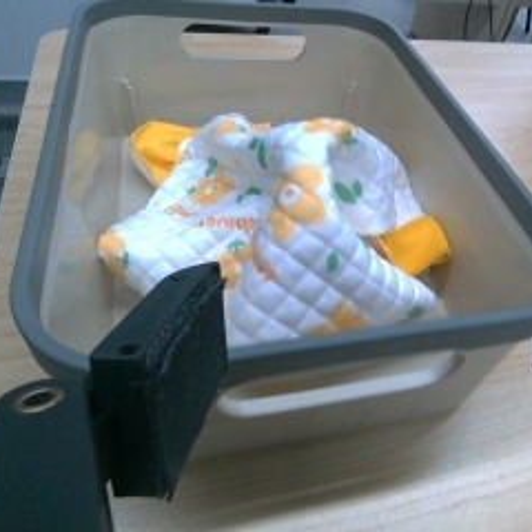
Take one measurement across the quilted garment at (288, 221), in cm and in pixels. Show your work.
Actual size ≈ 17.2 cm
Edge pixels: (98, 249), (418, 203)
Size in the image = √((418 − 98)² + (249 − 203)²) = 323 px
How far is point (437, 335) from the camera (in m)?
0.15
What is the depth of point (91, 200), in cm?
22.4
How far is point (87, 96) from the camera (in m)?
0.24
